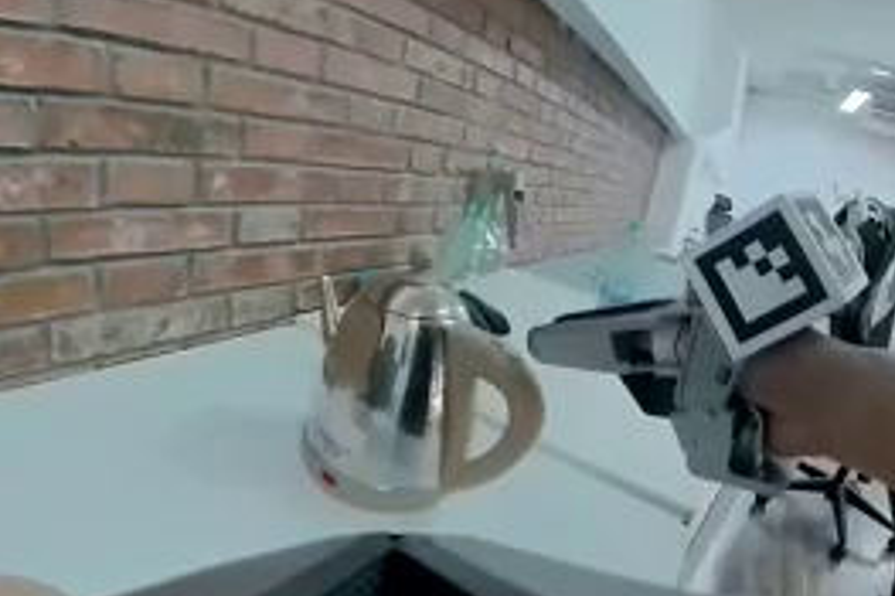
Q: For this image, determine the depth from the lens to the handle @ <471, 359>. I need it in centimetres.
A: About 41.5 cm.
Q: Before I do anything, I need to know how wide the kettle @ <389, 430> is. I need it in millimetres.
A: About 185 mm.
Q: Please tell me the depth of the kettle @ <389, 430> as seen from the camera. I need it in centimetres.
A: About 42.7 cm.
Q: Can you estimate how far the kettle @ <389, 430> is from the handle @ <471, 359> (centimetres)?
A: About 9.3 cm.
